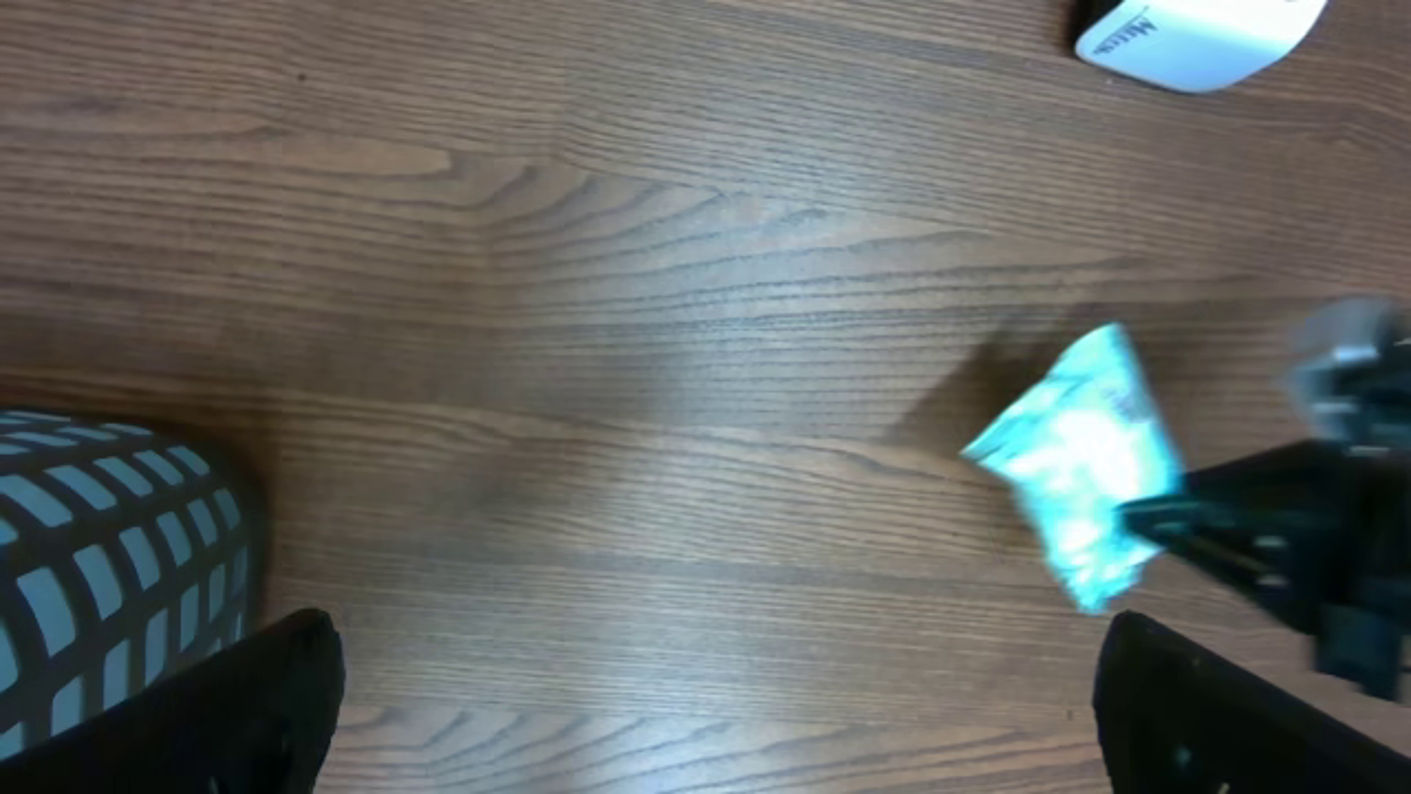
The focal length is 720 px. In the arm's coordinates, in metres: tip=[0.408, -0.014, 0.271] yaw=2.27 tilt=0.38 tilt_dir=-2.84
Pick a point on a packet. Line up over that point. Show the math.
Packet: pixel (1074, 442)
Going straight down, the gripper lands at: (625, 407)
Error right in the picture: about 0.207 m
Error up in the picture: about -0.011 m
Picture right, in the arm's axes = (cos(yaw), sin(yaw)) = (cos(2.27), sin(2.27)) = (-0.644, 0.765)
Picture up, in the arm's axes = (-sin(yaw), cos(yaw)) = (-0.765, -0.644)
Move = error right * picture right + error up * picture up = 0.207 * (-0.644, 0.765) + (-0.011) * (-0.765, -0.644) = (-0.125, 0.165) m
Target = tip + move = (0.408, -0.014) + (-0.125, 0.165) = (0.283, 0.151) m
Distance to move = sqrt((-0.125)^2 + 0.165^2) = 0.207 m
Lined up already (within 0.02 m)? 0.207 >= 0.02, so no
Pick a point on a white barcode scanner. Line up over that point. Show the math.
White barcode scanner: pixel (1187, 45)
Going straight down, the gripper lands at: (625, 407)
Error right in the picture: about 0.269 m
Error up in the picture: about 0.178 m
Picture right, in the arm's axes = (cos(yaw), sin(yaw)) = (cos(2.27), sin(2.27)) = (-0.644, 0.765)
Picture up, in the arm's axes = (-sin(yaw), cos(yaw)) = (-0.765, -0.644)
Move = error right * picture right + error up * picture up = 0.269 * (-0.644, 0.765) + 0.178 * (-0.765, -0.644) = (-0.309, 0.091) m
Target = tip + move = (0.408, -0.014) + (-0.309, 0.091) = (0.099, 0.077) m
Distance to move = sqrt((-0.309)^2 + 0.091^2) = 0.322 m
Lined up already (within 0.02 m)? 0.322 >= 0.02, so no
